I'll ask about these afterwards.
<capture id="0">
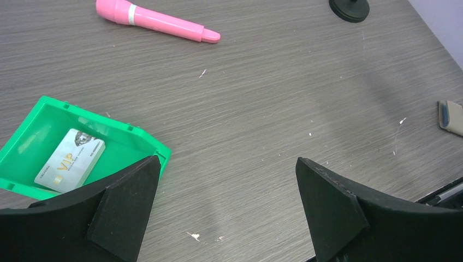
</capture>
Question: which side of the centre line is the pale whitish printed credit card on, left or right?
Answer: left

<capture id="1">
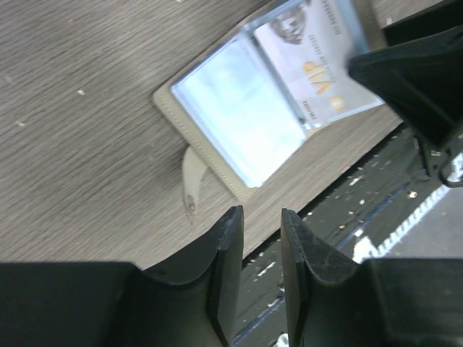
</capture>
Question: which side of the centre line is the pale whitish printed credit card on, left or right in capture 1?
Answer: right

